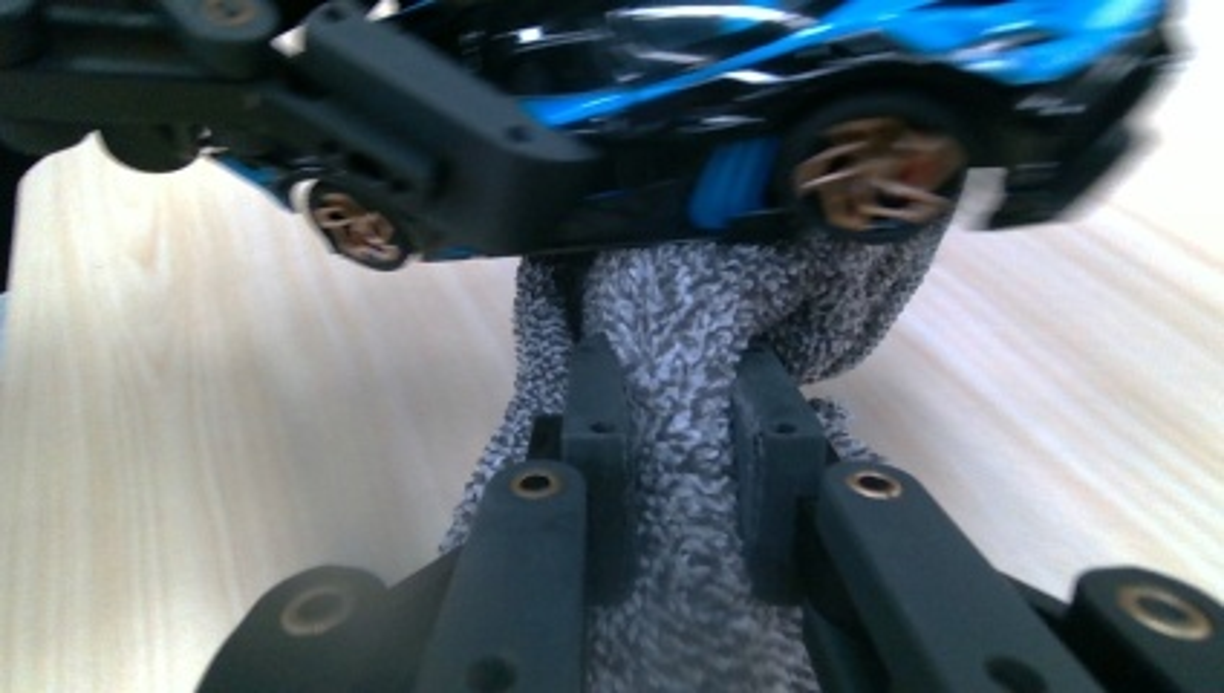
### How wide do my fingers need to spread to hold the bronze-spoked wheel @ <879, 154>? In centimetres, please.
Approximately 2.2cm.

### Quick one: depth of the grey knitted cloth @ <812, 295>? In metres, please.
Approximately 0.096m.

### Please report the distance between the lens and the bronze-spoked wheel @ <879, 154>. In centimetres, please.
Approximately 8.0cm.

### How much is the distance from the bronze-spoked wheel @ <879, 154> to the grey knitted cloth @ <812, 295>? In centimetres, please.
Approximately 2.4cm.

